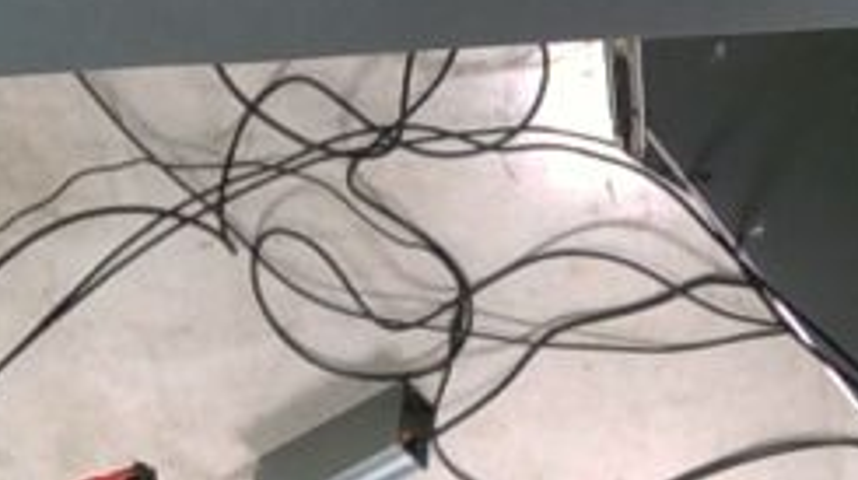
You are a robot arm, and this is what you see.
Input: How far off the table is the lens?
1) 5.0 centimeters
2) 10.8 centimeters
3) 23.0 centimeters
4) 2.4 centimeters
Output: 3)
